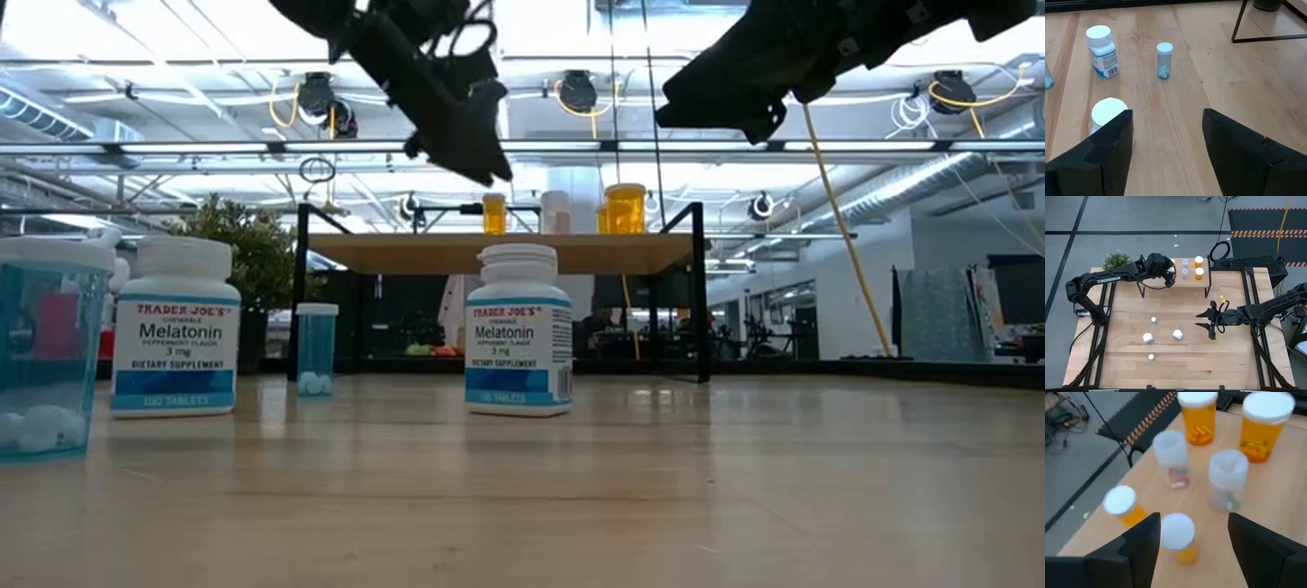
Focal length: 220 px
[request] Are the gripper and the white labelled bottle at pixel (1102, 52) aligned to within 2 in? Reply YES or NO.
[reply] NO
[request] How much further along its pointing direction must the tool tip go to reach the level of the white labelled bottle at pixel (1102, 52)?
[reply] 10.0 in
